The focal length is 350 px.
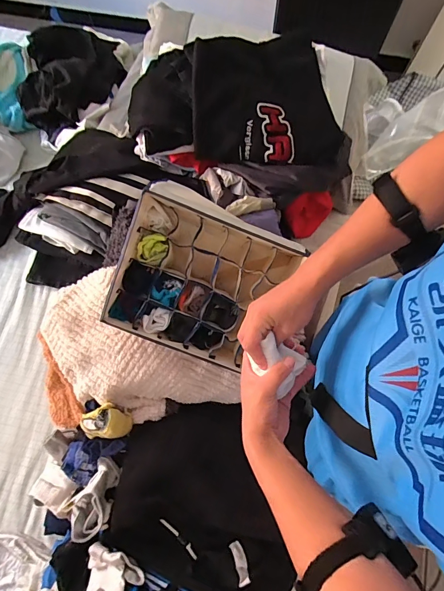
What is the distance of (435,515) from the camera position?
252 millimetres

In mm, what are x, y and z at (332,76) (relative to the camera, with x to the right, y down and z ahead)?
(277, -548, 881)

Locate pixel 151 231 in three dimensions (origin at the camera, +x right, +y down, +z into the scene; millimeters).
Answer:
(-126, -115, 631)

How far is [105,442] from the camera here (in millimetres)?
733

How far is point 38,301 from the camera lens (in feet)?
3.156

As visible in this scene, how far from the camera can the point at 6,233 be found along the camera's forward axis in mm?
985

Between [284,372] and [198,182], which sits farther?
[198,182]

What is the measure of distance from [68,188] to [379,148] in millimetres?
1292

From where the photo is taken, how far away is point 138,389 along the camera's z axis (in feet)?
2.444

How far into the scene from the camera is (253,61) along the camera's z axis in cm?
79.5

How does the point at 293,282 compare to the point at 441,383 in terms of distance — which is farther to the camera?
the point at 293,282

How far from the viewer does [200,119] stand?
0.796 m

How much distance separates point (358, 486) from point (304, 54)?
0.914 meters

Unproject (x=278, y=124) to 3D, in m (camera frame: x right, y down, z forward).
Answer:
(0.129, -0.391, 0.804)

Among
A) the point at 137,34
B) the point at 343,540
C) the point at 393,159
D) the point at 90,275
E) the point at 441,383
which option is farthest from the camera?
the point at 137,34

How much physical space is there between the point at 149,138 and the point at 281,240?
0.412m

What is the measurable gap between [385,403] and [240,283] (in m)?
0.387

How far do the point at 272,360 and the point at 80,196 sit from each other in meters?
0.641

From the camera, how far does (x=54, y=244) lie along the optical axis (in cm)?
93.0

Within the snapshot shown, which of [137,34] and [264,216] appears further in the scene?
[137,34]

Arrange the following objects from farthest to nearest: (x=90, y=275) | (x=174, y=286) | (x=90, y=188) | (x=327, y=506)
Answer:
(x=90, y=188), (x=90, y=275), (x=174, y=286), (x=327, y=506)

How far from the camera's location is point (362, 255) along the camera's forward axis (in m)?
0.433

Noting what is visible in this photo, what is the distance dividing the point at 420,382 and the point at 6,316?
100.6 cm
